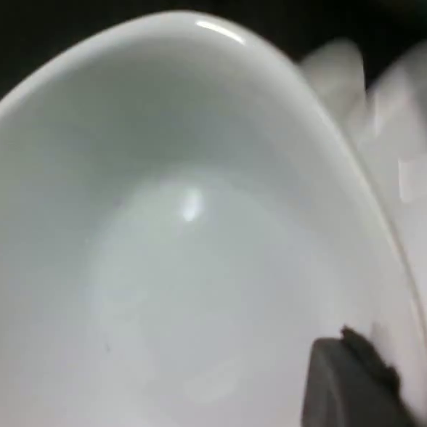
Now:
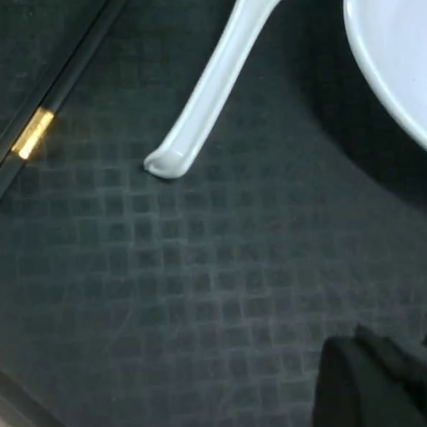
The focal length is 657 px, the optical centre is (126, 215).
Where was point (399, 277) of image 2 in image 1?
out of view
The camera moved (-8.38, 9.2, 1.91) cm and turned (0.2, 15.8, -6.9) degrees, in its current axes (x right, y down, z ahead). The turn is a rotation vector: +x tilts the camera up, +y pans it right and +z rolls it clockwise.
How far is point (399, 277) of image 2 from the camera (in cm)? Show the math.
Same point in image 1: out of view, so can't triangulate
Estimated depth ≈ 26.6 cm
